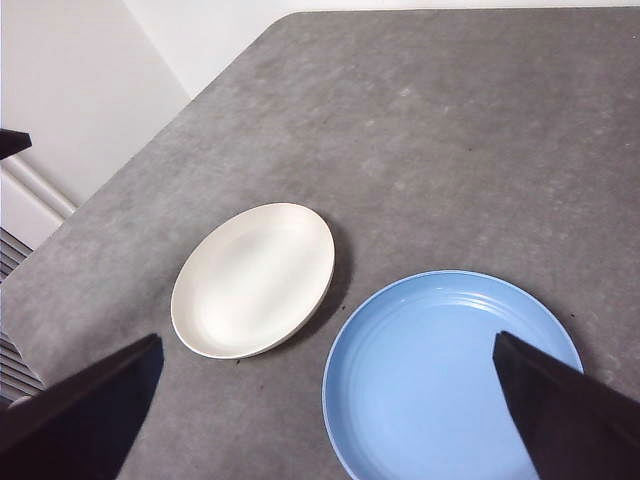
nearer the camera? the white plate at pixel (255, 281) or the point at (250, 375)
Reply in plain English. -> Of the white plate at pixel (255, 281) and the point at (250, 375), the one in front from the camera's view is the point at (250, 375).
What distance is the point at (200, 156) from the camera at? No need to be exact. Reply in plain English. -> The point at (200, 156) sits 73cm from the camera.
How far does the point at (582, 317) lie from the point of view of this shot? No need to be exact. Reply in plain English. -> The distance from the camera to the point at (582, 317) is 37cm.
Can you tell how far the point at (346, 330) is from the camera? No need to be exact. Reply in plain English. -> Measured from the camera, the point at (346, 330) is 41cm away.
